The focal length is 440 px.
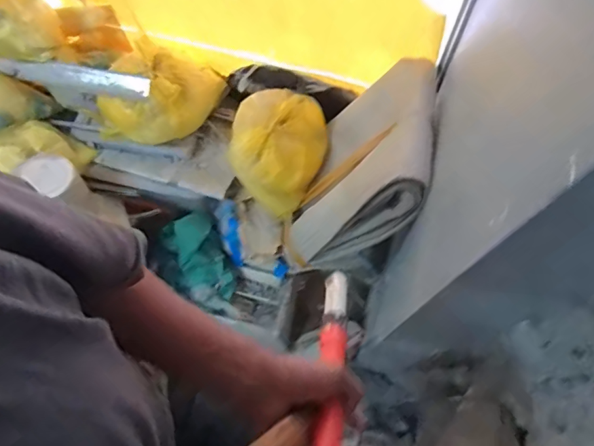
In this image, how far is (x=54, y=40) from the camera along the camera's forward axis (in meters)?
1.401

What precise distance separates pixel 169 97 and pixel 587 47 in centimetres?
104.6

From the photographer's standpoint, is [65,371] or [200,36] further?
[200,36]

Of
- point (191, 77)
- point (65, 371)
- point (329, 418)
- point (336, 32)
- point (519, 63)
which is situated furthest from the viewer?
point (191, 77)

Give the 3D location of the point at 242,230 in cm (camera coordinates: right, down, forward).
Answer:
(-17.5, 2.2, 146.5)

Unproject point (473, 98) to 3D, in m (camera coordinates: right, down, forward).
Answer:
(0.410, -0.288, 0.991)

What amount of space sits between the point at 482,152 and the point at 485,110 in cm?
9.7

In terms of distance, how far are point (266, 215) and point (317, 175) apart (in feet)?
0.731

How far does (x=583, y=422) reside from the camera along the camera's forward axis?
0.565 meters

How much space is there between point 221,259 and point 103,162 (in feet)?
1.604

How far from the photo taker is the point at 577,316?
2.008 ft

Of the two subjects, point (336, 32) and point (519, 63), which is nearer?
point (519, 63)

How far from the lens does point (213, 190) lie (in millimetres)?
1432

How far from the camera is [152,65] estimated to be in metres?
1.316

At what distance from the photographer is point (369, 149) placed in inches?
43.63

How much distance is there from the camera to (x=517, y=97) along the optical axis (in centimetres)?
95.5

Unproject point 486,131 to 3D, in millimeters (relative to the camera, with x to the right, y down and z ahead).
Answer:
(443, -215, 1000)

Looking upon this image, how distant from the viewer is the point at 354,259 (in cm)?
151.2

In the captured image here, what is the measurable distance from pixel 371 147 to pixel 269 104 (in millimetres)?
359

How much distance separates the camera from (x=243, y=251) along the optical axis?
4.890 feet

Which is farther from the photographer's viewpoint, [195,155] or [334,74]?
[195,155]

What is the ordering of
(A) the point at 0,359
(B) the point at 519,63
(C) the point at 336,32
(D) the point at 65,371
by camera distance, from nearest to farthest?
(A) the point at 0,359 → (D) the point at 65,371 → (B) the point at 519,63 → (C) the point at 336,32

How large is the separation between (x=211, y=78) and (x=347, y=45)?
43.1 centimetres
